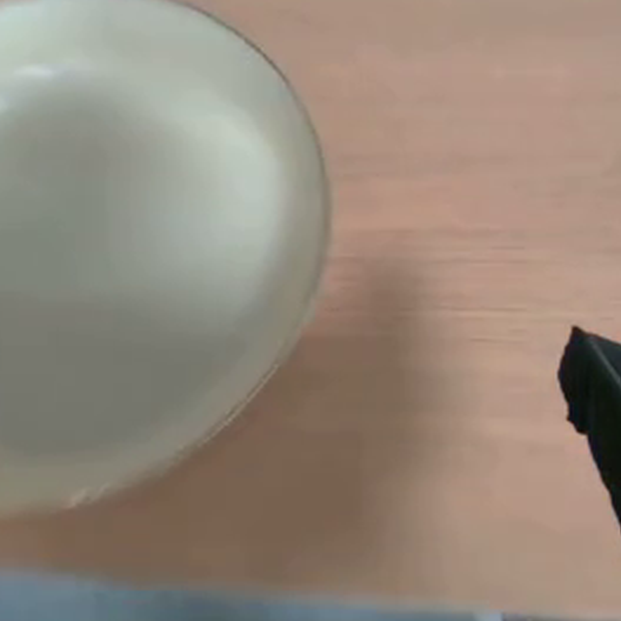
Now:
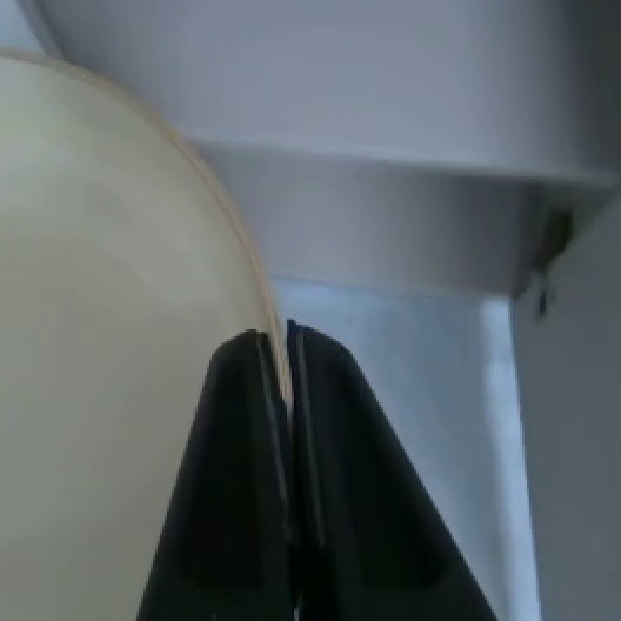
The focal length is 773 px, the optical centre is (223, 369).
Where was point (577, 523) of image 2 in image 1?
out of view
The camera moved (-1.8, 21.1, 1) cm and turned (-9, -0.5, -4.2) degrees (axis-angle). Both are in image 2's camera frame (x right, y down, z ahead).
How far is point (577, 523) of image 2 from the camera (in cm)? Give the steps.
In image 1: out of view, so can't triangulate
Depth ≈ 61.2 cm
